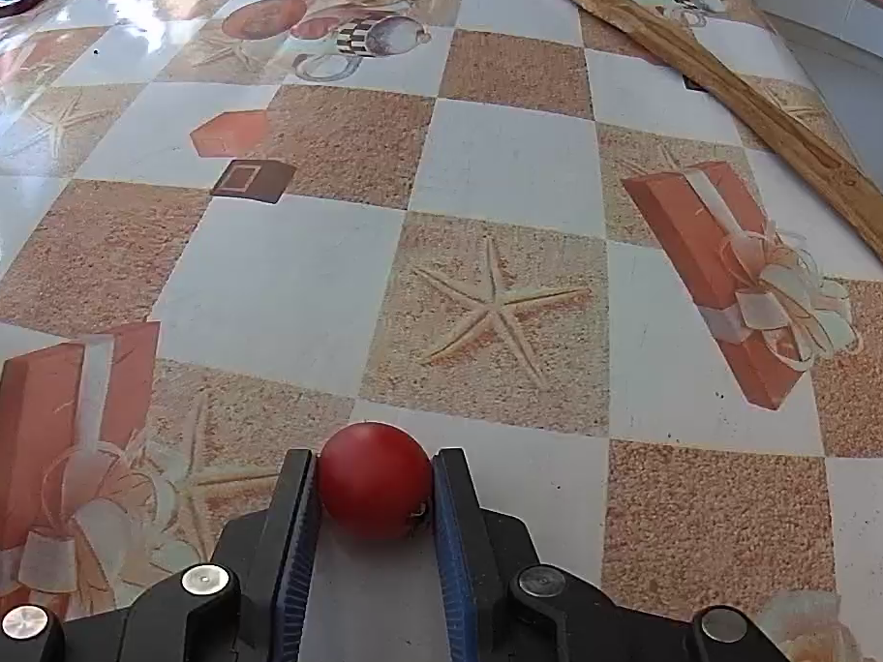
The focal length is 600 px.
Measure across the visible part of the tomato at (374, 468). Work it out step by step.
True span ≈ 2.4 cm
Edges: (374, 422), (374, 539)
Span in the image = 539 - 422 = 117 px
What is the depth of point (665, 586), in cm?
10.9
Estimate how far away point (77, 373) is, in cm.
14.8
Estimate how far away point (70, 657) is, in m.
0.062
